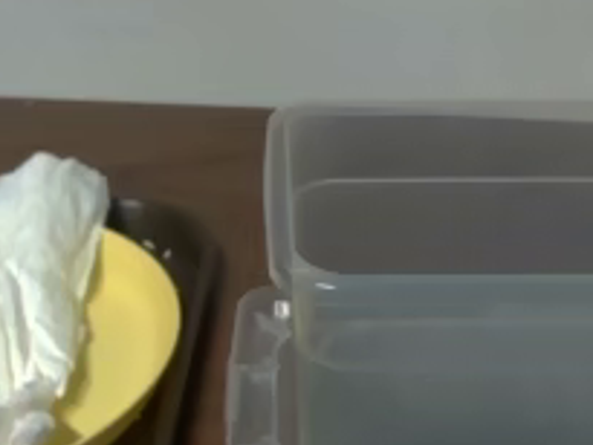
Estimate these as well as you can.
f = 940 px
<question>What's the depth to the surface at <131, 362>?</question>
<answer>approx. 374 millimeters</answer>
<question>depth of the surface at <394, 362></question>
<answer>approx. 277 millimeters</answer>
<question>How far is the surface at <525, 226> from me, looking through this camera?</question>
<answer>approx. 397 millimeters</answer>
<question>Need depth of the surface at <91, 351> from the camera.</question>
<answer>approx. 385 millimeters</answer>
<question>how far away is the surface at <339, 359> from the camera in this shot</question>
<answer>approx. 281 millimeters</answer>
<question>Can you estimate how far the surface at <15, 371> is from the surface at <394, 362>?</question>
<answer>approx. 161 millimeters</answer>
